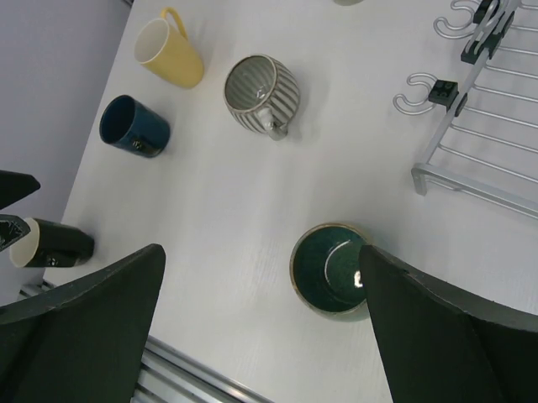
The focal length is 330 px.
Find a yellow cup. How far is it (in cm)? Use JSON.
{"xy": [171, 50], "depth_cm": 52.1}
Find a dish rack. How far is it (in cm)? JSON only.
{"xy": [479, 134], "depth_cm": 36.1}
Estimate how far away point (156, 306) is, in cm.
52.5
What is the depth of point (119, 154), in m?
0.663
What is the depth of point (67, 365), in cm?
7.7
